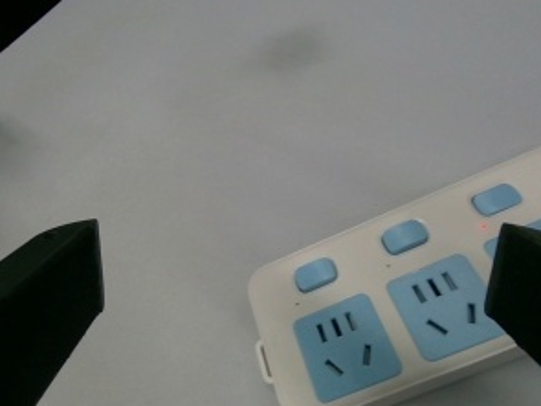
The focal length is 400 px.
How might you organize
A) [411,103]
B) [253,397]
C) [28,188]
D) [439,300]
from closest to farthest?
1. [439,300]
2. [253,397]
3. [411,103]
4. [28,188]

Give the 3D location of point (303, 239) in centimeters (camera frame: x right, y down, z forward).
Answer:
(1.8, 2.0, 22.2)

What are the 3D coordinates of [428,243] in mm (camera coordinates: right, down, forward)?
(66, 17, 171)

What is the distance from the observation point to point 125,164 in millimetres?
305

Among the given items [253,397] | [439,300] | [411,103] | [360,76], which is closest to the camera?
[439,300]

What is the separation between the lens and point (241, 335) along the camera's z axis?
204 millimetres

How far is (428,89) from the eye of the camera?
252mm

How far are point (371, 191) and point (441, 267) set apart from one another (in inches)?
2.78

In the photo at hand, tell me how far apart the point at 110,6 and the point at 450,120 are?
43.0 centimetres

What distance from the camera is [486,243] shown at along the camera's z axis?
6.42 inches

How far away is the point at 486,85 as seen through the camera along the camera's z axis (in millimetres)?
240

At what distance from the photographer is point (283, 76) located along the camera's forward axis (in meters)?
0.302

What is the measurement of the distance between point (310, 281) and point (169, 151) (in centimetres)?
17.0

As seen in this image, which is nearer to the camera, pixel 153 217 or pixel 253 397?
pixel 253 397

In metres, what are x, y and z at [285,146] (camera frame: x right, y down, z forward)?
(0.009, -0.037, 0.264)

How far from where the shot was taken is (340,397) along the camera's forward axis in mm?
149

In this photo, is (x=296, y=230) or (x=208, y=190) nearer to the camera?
(x=296, y=230)

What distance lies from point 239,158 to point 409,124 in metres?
0.110

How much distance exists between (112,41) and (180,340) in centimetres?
35.1

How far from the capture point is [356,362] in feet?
0.505

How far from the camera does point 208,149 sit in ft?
0.935

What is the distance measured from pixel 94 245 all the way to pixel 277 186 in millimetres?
167

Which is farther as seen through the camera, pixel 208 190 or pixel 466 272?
pixel 208 190
